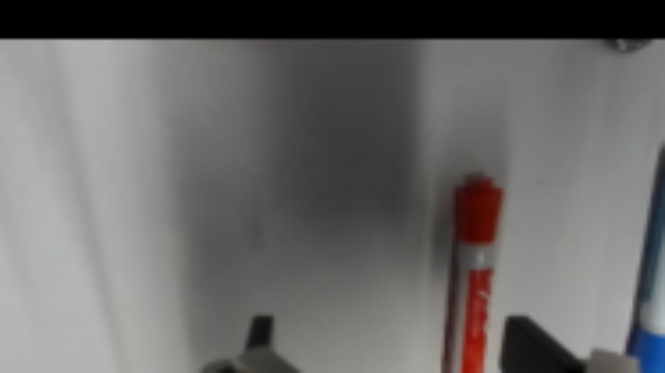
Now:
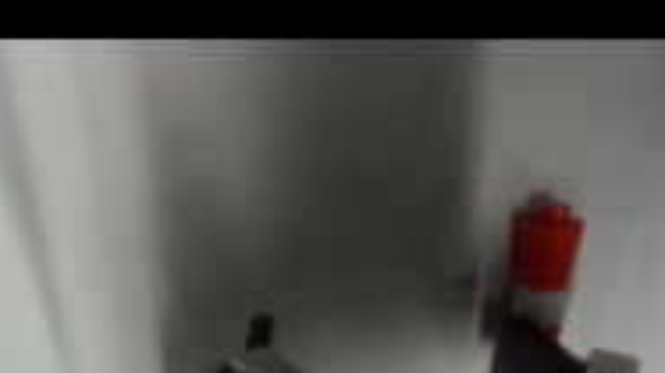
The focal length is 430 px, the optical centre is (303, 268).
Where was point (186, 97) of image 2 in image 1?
[202, 97]
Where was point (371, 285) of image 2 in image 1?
[346, 242]
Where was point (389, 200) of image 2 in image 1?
[358, 175]
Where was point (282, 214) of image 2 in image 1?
[276, 187]
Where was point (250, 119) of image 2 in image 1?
[250, 113]
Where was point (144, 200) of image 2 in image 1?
[169, 176]
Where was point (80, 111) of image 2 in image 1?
[121, 108]
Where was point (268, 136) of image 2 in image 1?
[264, 126]
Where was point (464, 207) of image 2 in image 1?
[415, 180]
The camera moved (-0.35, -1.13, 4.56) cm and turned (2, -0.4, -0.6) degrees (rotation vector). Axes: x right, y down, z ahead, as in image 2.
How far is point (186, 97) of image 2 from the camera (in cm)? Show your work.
In image 1: (202, 97)
Lens distortion: small
Corrected for the turn = (202, 97) rotated by (-2, 0.4, 0.6) degrees = (208, 113)
Disparity in x = 208 - 186 = 22 px
Pixels from centre = 208 - 303 = -95 px
Depth = (focal length * move right - pixels from centre * move ahead) / disparity = (430 * (-0.35) - (-95) * 4.56) / 22 = (-150.5 - (-433.2)) / 22 = 282.7 / 22 = 12.8 cm
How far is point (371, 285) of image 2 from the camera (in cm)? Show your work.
In image 1: (346, 242)
Lens distortion: small
Corrected for the turn = (346, 242) rotated by (-2, 0.4, 0.6) degrees = (349, 257)
Disparity in y = 257 - 285 = -28 px
Pixels from centre = 257 - 268 = -11 px
Depth = (focal length * move down - pixels from centre * move ahead) / disparity = (430 * (-1.13) - (-11) * 4.56) / (-28) = (-485.9 - (-50.16)) / (-28) = -435.74 / (-28) = 15.6 cm
